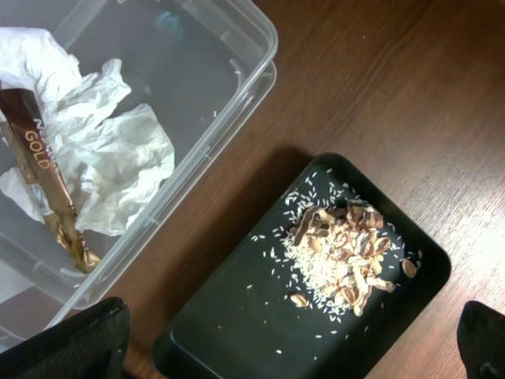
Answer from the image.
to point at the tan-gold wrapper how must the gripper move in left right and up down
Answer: 8.9 inches left; 0.7 inches up.
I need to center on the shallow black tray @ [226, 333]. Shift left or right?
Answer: Left.
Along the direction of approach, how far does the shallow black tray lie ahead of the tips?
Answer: 7.8 inches.
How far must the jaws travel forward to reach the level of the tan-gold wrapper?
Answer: 8.2 inches.
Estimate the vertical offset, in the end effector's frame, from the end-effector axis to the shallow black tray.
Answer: 8.7 inches down.
